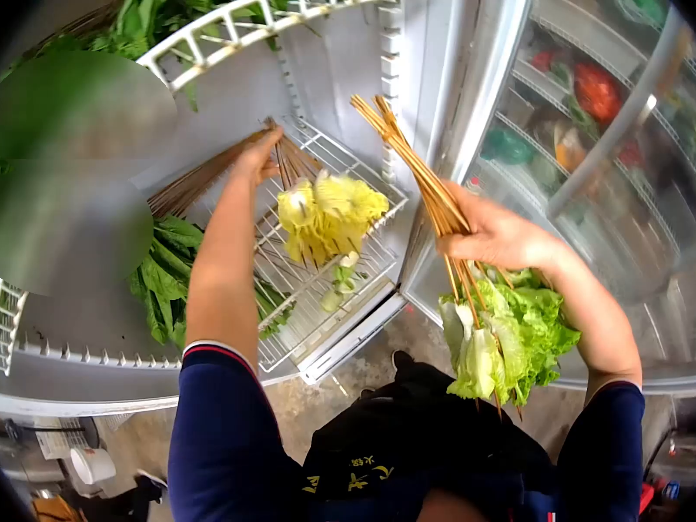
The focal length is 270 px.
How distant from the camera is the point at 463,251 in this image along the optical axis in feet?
0.73

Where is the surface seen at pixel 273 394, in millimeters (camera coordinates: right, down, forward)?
(-415, 736, 1306)

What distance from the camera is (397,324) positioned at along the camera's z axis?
1.41 meters

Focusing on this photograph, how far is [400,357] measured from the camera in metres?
1.32

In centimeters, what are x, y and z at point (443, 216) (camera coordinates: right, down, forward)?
(9.5, -4.4, 25.3)

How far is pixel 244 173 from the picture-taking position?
1.114ft

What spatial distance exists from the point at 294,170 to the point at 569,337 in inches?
19.54

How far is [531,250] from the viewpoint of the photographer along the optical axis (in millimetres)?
192

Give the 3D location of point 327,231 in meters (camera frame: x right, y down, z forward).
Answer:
(-0.029, -0.042, 0.385)

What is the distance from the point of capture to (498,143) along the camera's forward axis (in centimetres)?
111.4

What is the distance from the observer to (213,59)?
0.300ft

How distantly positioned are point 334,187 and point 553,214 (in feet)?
4.28

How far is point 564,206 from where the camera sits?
3.247 feet

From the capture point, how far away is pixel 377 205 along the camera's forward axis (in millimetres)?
377
